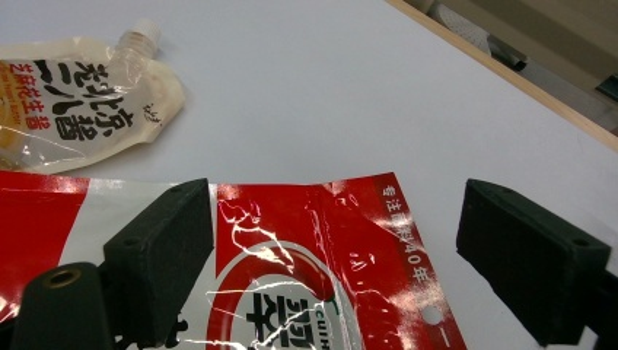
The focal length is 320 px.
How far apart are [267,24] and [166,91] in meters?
0.129

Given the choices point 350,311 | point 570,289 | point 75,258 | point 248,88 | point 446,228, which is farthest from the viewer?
point 248,88

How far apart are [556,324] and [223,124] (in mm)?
177

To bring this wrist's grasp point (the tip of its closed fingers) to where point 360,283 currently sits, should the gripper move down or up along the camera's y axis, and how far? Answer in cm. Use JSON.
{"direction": "down", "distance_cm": 4.5}

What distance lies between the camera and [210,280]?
138 mm

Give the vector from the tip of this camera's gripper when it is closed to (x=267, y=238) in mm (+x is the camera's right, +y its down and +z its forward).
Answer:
(-29, 25, 44)

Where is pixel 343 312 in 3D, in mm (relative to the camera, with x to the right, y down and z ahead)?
(15, 61, 140)

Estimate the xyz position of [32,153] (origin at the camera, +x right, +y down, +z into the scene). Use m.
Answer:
(-0.126, -0.009, 0.143)

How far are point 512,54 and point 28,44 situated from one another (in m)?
2.162

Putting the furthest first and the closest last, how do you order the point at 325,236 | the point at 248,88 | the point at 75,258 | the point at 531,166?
the point at 531,166, the point at 248,88, the point at 325,236, the point at 75,258

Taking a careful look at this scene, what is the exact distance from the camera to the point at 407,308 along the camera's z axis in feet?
0.465

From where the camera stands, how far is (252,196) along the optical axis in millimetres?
169

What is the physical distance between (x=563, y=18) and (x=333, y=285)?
53.58 inches

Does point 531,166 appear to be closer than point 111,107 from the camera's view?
No

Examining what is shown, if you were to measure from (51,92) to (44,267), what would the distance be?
0.098 m

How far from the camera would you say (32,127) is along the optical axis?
146 millimetres

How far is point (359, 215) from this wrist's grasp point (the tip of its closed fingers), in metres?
0.063

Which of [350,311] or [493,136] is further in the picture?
[493,136]

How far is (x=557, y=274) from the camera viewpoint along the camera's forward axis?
6.6 centimetres

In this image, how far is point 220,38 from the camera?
0.245 meters

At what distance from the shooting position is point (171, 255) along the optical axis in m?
0.072

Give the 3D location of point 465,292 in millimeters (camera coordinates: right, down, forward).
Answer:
(87, 65, 173)

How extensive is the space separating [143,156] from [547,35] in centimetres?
139.6

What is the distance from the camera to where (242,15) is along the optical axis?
0.895 feet

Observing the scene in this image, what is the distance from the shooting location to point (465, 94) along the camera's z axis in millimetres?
298

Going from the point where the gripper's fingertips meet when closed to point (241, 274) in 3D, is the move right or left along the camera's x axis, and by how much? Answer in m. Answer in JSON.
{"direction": "left", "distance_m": 0.039}

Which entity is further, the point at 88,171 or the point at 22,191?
the point at 88,171
